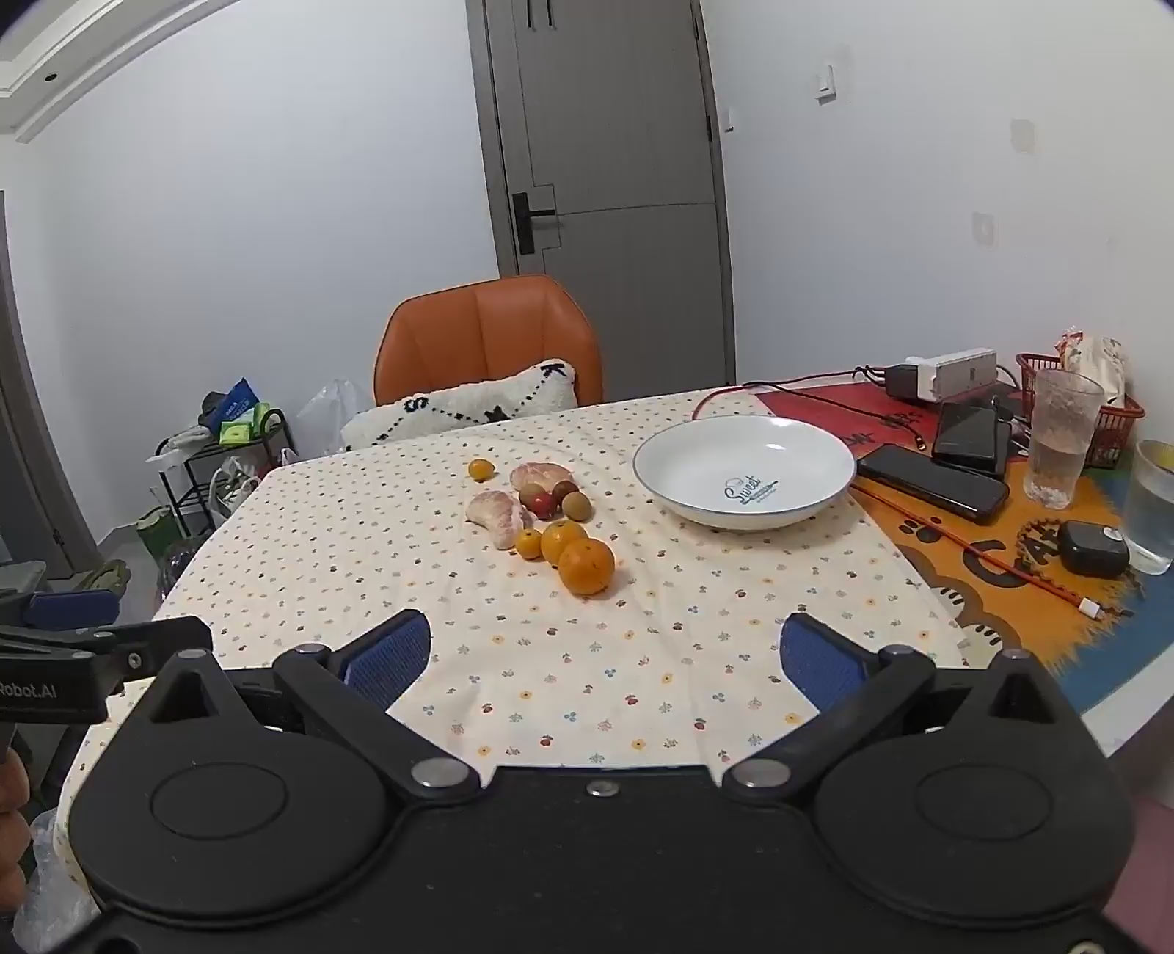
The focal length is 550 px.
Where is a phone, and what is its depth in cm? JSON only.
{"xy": [972, 494], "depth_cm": 43.4}
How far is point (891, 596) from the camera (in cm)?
35.2
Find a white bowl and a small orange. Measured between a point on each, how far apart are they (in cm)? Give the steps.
White bowl: pixel (739, 472), depth ≈ 53.9 cm
Small orange: pixel (588, 561), depth ≈ 39.3 cm
Gap in the image plane ≈ 16.2 cm
Depth gap = 53.9 - 39.3 = 14.6 cm
Distance = sqrt(gap in the image plane^2 + depth gap^2) = sqrt(16.2^2 + 14.6^2) = 21.8 cm
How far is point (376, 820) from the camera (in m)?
0.045
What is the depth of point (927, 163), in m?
0.792
